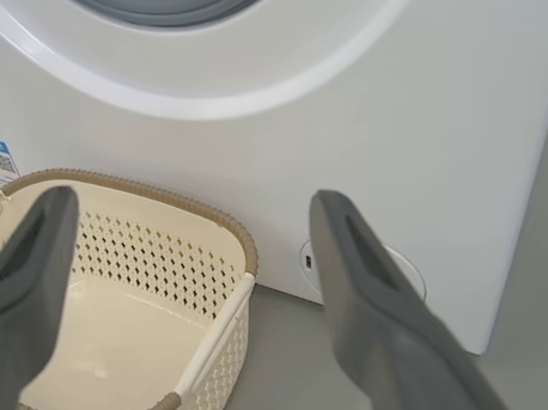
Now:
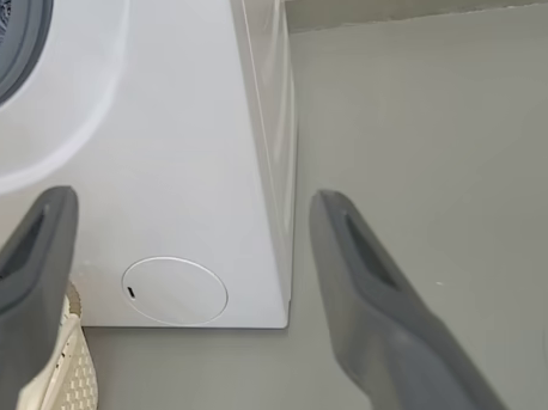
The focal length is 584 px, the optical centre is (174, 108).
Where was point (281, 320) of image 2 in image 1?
[480, 346]
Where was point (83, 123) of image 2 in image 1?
[321, 60]
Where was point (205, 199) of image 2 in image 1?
[450, 186]
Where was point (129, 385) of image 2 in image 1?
[284, 356]
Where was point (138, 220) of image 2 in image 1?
[352, 187]
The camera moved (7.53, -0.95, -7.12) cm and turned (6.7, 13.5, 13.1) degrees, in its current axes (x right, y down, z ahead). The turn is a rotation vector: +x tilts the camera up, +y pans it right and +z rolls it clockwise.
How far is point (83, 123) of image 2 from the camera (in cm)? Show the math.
Same point in image 1: (321, 60)
Lens distortion: small
Without the rotation = (321, 60) rotated by (-6.7, -13.5, -13.1) degrees = (175, 113)
Disparity in x = 175 - 83 = 92 px
Pixels from centre = 175 - 174 = 1 px
Depth = (focal length · move right - pixels from centre · move ahead) / disparity = (584 · 7.53 - 1 · (-7.12)) / 92 = (4397.52 - (-7.12)) / 92 = 4404.64 / 92 = 47.9 cm
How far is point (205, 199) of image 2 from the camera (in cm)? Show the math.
Same point in image 1: (450, 186)
Lens distortion: small
Without the rotation = (450, 186) rotated by (-6.7, -13.5, -13.1) degrees = (317, 201)
Disparity in x = 317 - 205 = 112 px
Pixels from centre = 317 - 174 = 143 px
Depth = (focal length · move right - pixels from centre · move ahead) / disparity = (584 · 7.53 - 143 · (-7.12)) / 112 = (4397.52 - (-1018.16)) / 112 = 5415.68 / 112 = 48.4 cm
